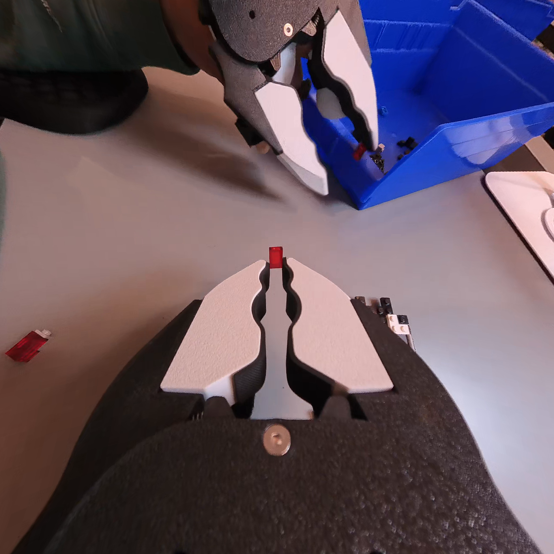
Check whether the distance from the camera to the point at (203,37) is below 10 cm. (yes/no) No
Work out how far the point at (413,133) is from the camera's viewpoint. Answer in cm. Estimated at 33.4 cm.
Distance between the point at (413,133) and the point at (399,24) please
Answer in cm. I'd say 12.5 cm.
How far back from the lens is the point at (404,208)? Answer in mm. Approximately 269 mm.
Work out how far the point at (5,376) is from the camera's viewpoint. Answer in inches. The depth is 5.4 in.
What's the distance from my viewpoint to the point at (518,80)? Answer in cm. Estimated at 29.4 cm.
